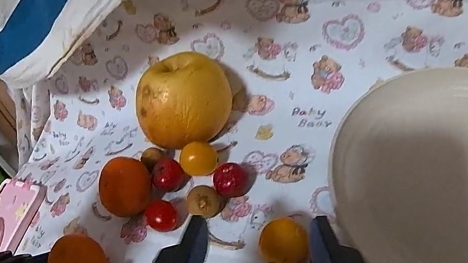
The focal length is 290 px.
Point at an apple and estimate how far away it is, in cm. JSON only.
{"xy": [183, 94], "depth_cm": 21.7}
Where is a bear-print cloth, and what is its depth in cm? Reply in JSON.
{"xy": [303, 35], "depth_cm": 23.7}
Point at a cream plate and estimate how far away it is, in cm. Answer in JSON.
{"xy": [460, 179], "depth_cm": 15.2}
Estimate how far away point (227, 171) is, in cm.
20.1
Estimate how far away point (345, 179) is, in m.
0.169
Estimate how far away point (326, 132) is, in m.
0.226
